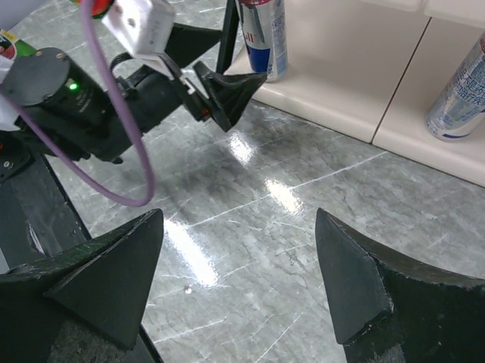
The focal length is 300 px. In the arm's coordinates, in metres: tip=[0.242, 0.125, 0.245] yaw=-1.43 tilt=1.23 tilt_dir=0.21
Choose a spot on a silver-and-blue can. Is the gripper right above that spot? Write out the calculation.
Silver-and-blue can: pixel (261, 17)
Going straight down, the gripper lands at: (283, 258)
Gap right in the image: about 0.000 m
Gap up in the image: about 0.240 m
Image right, in the arm's axes = (cos(yaw), sin(yaw)) = (cos(-1.43), sin(-1.43)) = (0.140, -0.990)
Image up, in the arm's axes = (-sin(yaw), cos(yaw)) = (0.990, 0.140)
Move = gap right * image right + gap up * image up = 0.000 * (0.140, -0.990) + 0.240 * (0.990, 0.140) = (0.238, 0.034) m
Goal = tip + move = (0.242, 0.125) + (0.238, 0.034) = (0.480, 0.159) m
Length of the move = sqrt(0.238^2 + 0.034^2) = 0.240 m
Lined up (within 0.02 m)? 0.240 >= 0.02, so no
